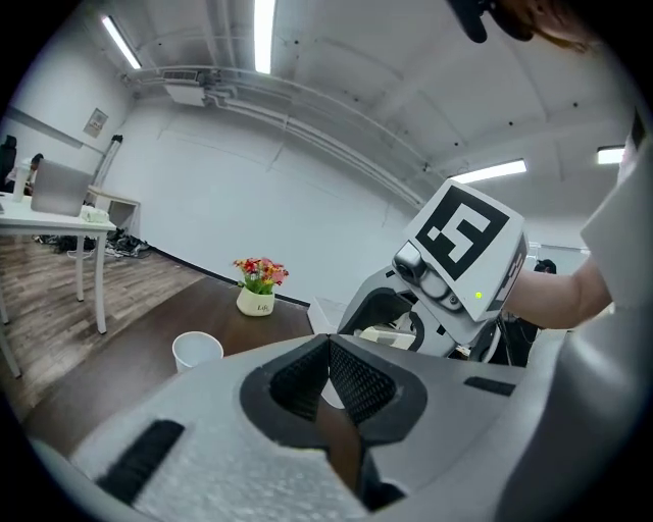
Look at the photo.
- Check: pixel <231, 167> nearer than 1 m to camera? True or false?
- false
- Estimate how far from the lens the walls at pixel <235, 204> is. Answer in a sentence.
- The walls at pixel <235, 204> lie at roughly 2.28 m from the camera.
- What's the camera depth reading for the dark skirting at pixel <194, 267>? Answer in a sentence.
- The depth of the dark skirting at pixel <194, 267> is 2.17 m.
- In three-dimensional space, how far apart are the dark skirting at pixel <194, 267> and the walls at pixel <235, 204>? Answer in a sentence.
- The distance from the dark skirting at pixel <194, 267> to the walls at pixel <235, 204> is 1.30 m.
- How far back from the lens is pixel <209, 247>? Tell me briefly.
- Measured from the camera, pixel <209, 247> is 2.24 m away.
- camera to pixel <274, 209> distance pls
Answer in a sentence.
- Seen from the camera, pixel <274, 209> lies at a depth of 2.48 m.
